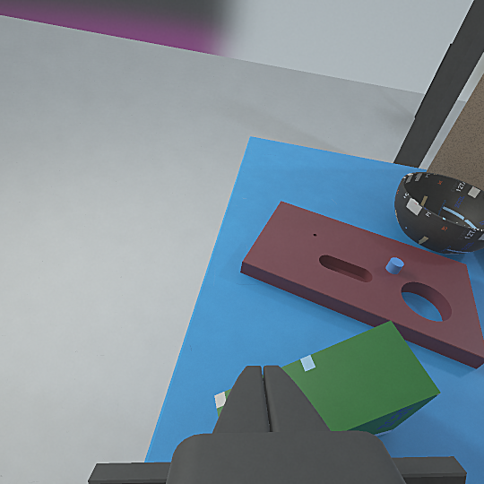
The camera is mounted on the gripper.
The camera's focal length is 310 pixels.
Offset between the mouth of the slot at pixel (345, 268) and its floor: 1 centimetre
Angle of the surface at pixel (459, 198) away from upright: 14°
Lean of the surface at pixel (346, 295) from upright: 90°
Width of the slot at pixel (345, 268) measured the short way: 2 centimetres
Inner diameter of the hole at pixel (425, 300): 4 centimetres
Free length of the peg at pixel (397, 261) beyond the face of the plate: 1 centimetre
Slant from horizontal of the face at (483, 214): 75°
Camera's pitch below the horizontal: 41°
